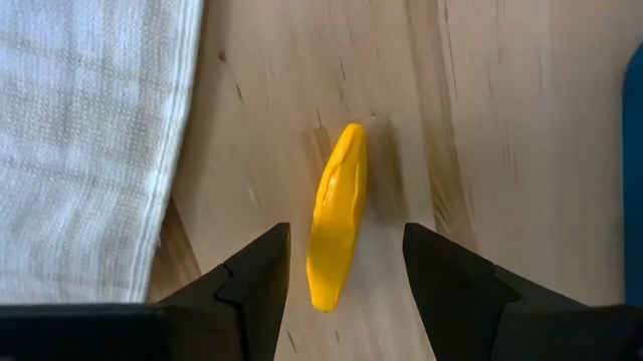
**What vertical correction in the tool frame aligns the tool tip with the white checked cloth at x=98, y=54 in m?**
0.059 up

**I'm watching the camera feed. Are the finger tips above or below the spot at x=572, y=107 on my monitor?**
below

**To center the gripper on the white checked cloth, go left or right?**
left

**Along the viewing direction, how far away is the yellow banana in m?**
0.104

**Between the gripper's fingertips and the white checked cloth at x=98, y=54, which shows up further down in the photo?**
the gripper's fingertips

